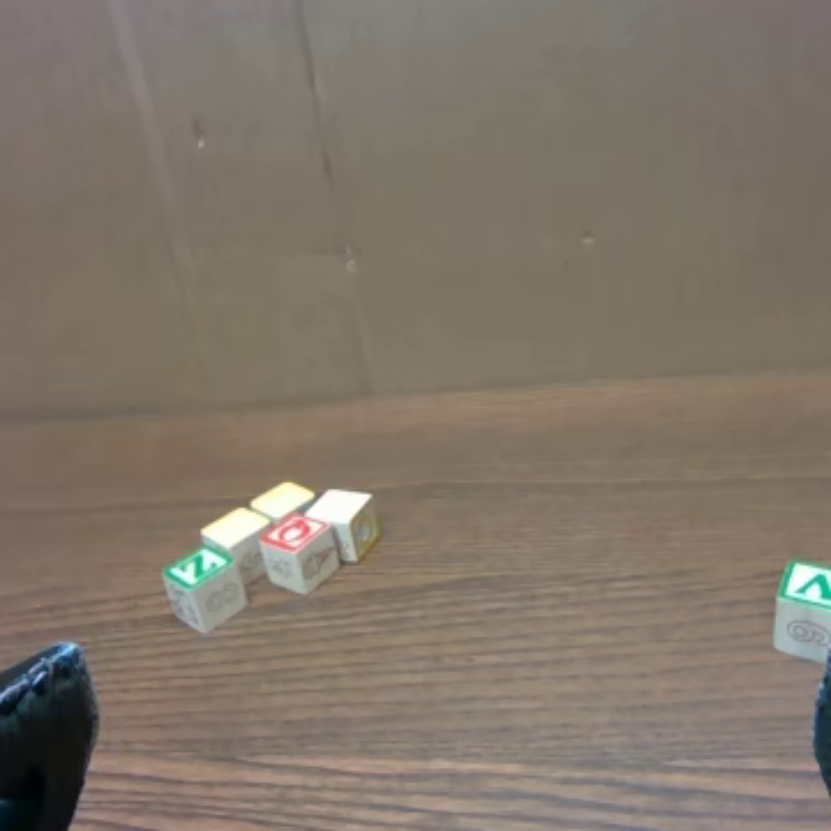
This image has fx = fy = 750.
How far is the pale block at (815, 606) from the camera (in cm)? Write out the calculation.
Actual span: about 4.0 cm
Opposite edges: (806, 656), (824, 566)
Span in the image = sqrt((824 - 806)^2 + (656 - 566)^2) = 92 px
Depth = focal length * actual span / span in the image = 750 * 4.0 / 92 = 32.6 cm
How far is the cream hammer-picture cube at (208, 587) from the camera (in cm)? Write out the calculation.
Actual span: about 4.0 cm
Opposite edges: (171, 608), (238, 571)
Span in the image = sqrt((238 - 171)^2 + (608 - 571)^2) = 77 px
Depth = focal length * actual span / span in the image = 750 * 4.0 / 77 = 39.0 cm
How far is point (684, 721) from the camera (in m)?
0.307
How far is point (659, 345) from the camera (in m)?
0.597
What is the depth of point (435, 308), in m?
0.609
